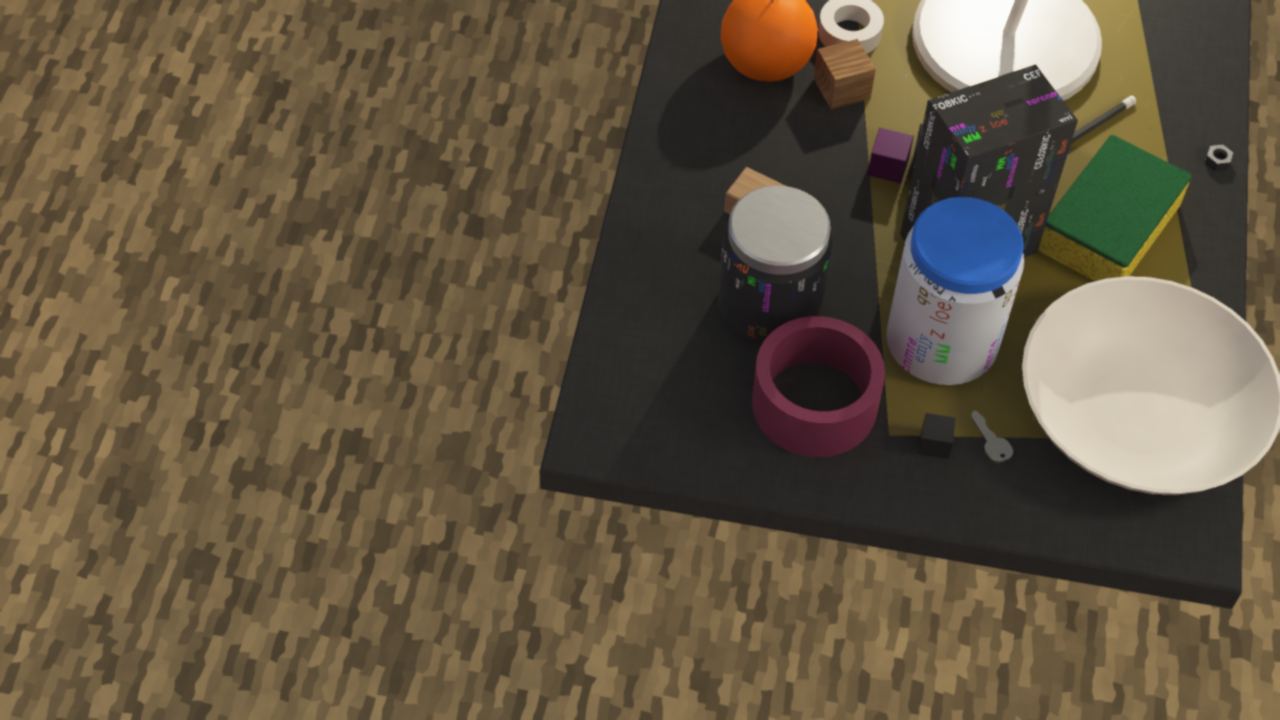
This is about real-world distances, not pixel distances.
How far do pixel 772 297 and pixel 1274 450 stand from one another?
1.185 metres

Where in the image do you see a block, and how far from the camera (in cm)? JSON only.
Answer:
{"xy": [937, 435], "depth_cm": 143.2}

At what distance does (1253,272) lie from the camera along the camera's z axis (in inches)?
100.43

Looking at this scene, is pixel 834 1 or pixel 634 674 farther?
pixel 634 674

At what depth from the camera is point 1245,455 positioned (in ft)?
4.661

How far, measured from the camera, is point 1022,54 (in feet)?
5.432

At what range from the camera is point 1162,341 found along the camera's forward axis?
4.915 ft

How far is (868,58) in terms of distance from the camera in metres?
1.624

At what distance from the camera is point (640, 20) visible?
109.83 inches

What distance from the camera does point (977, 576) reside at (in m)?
2.289

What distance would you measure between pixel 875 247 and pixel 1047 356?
0.565ft

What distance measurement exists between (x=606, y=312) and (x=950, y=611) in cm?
90.5

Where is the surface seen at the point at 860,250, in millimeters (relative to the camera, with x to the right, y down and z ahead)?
(179, -89, 1557)

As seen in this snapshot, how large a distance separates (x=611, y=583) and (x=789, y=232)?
927mm

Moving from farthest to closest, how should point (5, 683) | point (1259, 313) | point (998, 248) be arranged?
point (1259, 313) > point (5, 683) > point (998, 248)

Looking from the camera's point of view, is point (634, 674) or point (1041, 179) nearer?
point (1041, 179)

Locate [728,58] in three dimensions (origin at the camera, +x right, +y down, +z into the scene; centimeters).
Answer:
(7.5, -25.7, 163.7)

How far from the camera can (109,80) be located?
270.8cm
